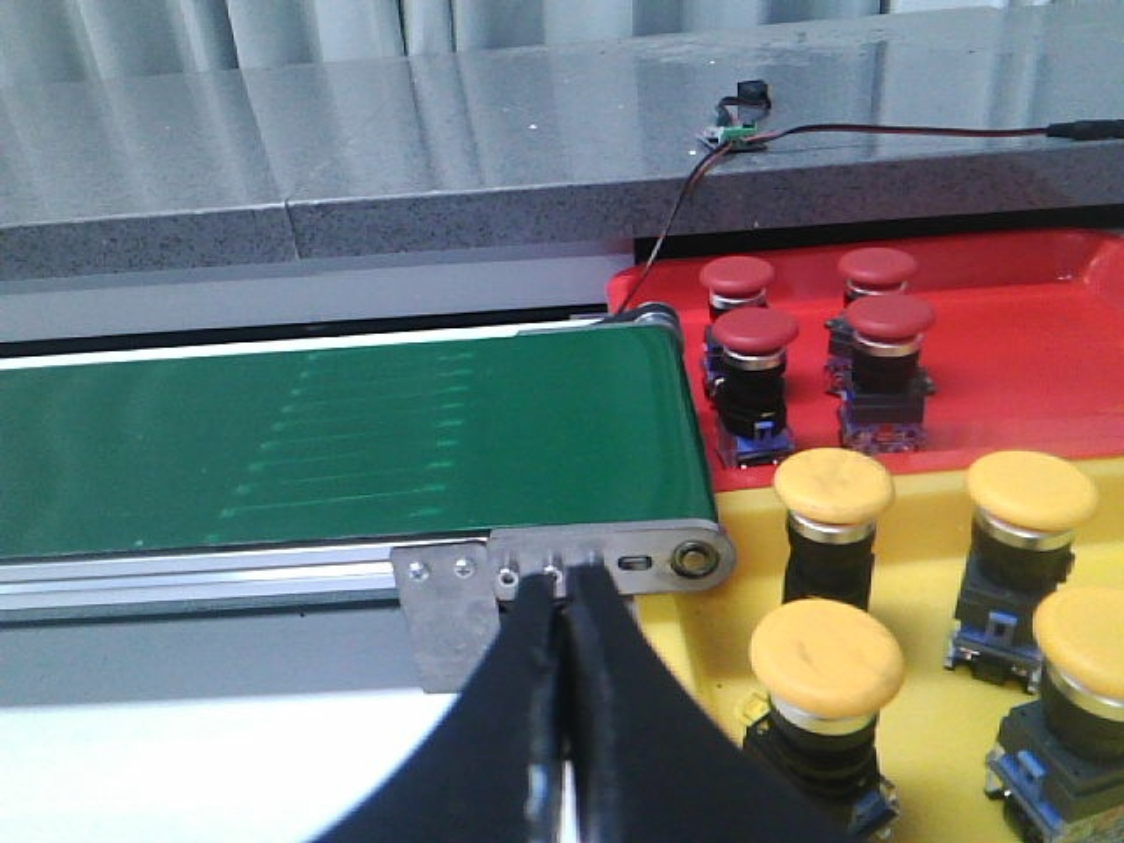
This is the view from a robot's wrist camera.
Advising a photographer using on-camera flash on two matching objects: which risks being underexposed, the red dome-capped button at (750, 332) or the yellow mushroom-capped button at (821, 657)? The red dome-capped button.
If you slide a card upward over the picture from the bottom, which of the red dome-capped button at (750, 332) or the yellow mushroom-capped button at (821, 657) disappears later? The red dome-capped button.
